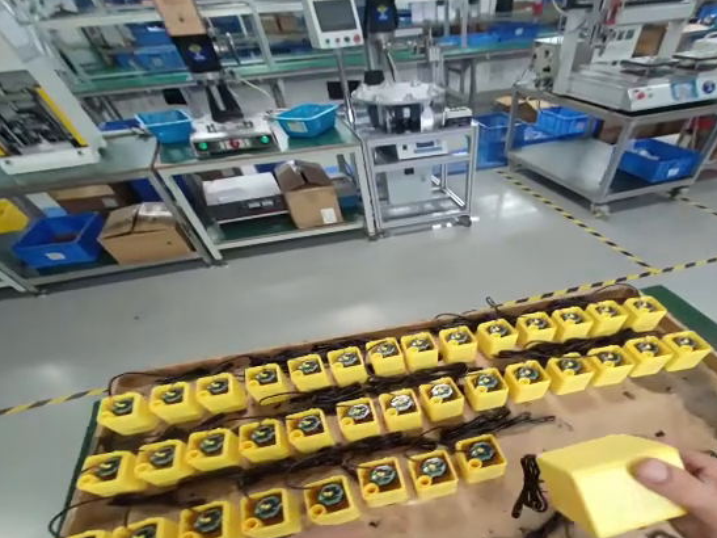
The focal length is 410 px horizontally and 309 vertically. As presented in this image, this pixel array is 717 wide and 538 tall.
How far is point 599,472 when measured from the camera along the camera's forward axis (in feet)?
0.657

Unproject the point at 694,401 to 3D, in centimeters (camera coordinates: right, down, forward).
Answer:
(59.5, 29.9, 59.8)

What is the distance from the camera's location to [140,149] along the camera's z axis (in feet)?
9.282

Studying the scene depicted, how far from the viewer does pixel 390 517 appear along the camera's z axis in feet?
1.621

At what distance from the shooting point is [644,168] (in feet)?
9.396

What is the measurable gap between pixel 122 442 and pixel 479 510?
0.628 meters

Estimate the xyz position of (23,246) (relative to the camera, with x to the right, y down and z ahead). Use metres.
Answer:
(-2.179, -0.125, 3.225)

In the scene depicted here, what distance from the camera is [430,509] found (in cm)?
49.4

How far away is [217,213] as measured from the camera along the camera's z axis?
3.011m

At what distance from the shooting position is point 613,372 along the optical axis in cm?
61.8

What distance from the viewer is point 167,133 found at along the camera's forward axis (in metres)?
2.800

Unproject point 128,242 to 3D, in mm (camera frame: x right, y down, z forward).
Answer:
(-1302, -155, 2735)

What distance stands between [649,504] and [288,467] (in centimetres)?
53.8

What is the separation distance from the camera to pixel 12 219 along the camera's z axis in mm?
3486

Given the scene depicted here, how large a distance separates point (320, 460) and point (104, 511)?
340 mm

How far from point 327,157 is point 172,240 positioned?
122.0 cm
